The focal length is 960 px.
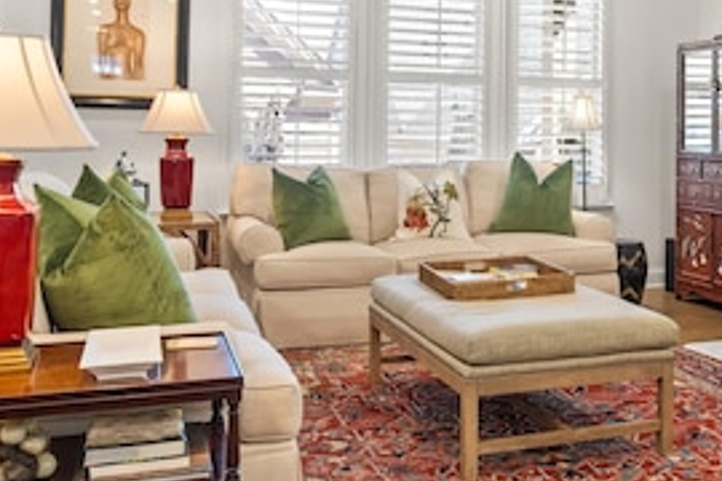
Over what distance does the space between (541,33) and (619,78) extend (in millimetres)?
702

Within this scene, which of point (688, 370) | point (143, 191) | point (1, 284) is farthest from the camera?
point (143, 191)

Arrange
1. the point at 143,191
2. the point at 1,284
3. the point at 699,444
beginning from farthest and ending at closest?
1. the point at 143,191
2. the point at 699,444
3. the point at 1,284

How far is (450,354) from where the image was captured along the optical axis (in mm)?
3393

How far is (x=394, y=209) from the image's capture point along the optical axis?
5.97 meters

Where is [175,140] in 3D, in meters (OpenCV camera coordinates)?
(-1.04, -0.59, 5.71)

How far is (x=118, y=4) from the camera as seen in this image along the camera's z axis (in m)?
5.89

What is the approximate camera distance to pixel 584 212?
640cm

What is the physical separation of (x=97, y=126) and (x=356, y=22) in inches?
67.2

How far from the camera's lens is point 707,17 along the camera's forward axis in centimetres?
671

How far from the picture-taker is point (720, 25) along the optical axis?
21.4 ft

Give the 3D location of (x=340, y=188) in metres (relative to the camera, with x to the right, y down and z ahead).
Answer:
(-0.11, -0.33, 5.91)

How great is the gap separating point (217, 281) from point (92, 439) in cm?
197

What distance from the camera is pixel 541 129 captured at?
671cm

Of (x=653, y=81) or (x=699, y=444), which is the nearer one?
(x=699, y=444)

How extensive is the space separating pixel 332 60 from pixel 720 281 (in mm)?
2874

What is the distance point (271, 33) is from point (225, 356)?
4084 millimetres

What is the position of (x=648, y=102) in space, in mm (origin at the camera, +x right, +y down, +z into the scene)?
(2145, -1024, 6872)

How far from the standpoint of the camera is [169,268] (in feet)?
9.59

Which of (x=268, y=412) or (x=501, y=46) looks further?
(x=501, y=46)

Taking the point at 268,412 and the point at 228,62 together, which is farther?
the point at 228,62

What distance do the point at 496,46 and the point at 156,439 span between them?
4810mm
